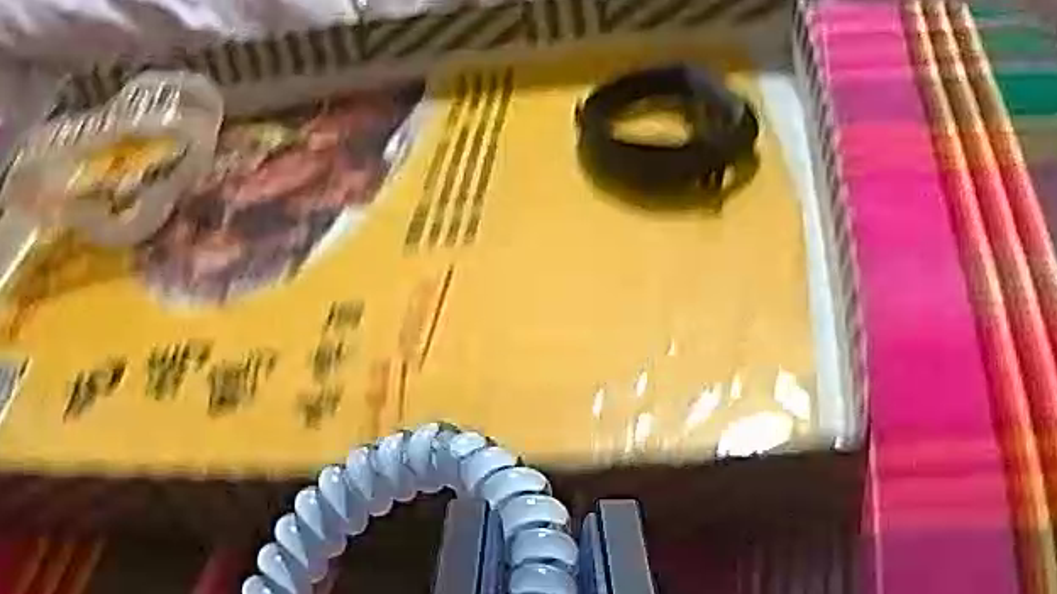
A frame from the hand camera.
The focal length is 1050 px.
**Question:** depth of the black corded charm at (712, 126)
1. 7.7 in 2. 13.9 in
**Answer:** 2.

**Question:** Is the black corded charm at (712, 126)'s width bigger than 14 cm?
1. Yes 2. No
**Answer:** 2.

